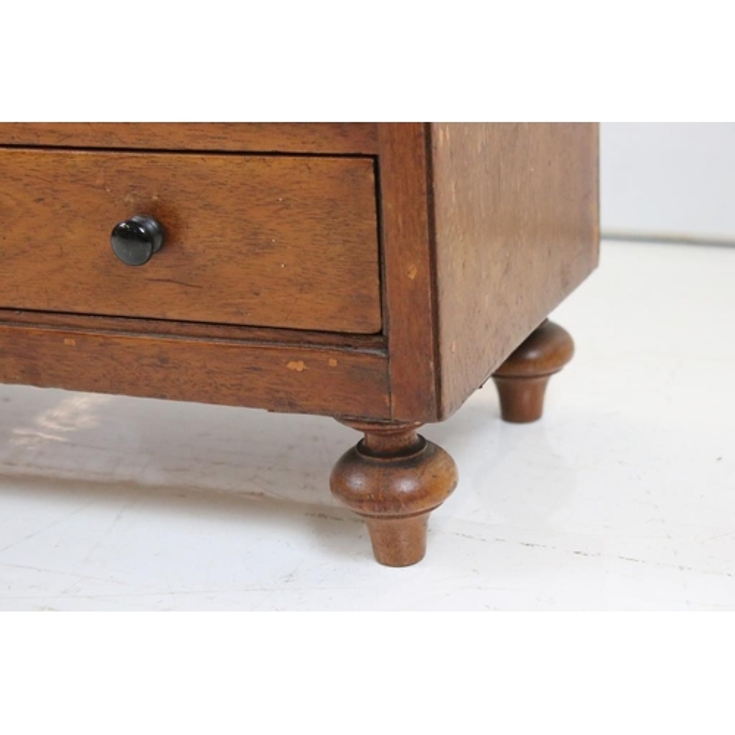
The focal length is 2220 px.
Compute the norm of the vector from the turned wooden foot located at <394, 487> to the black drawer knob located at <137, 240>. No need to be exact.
159 mm
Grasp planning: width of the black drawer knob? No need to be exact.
23 mm
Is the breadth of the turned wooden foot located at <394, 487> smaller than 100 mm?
yes
